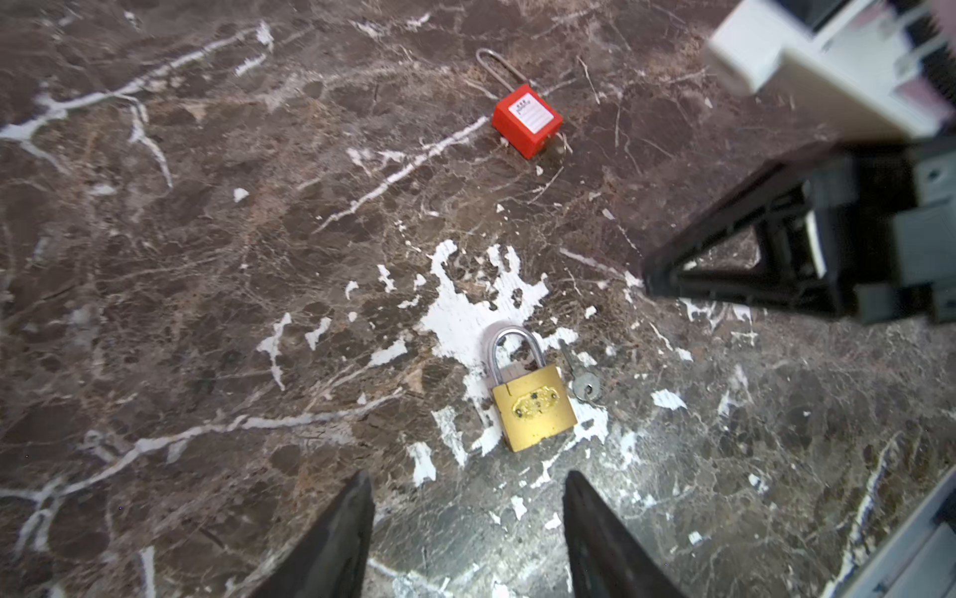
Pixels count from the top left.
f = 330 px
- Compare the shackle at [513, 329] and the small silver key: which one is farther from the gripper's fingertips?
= small silver key
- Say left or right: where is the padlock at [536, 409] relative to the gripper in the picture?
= right
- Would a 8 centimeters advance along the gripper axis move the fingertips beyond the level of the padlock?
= No.
